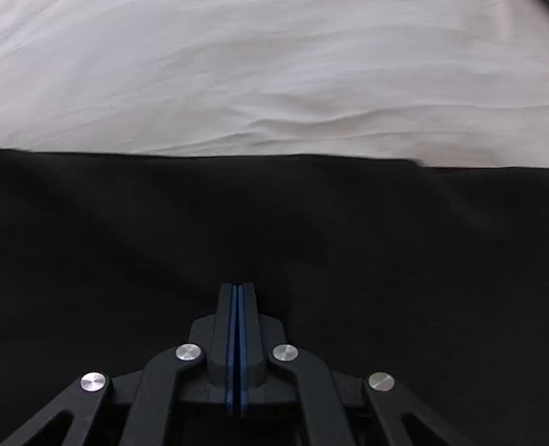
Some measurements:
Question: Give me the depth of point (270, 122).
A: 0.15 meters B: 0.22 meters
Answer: A

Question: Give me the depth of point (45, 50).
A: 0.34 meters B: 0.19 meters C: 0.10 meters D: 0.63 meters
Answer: B

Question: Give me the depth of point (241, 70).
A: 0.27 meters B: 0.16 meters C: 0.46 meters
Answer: B

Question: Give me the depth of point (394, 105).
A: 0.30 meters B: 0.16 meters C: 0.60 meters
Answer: B

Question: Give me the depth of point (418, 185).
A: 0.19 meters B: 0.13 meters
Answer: B

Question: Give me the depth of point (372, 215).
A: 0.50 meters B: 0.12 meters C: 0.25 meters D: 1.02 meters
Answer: B

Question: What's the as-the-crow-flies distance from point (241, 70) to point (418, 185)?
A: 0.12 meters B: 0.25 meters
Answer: A

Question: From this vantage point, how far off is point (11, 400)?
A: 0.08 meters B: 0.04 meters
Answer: A

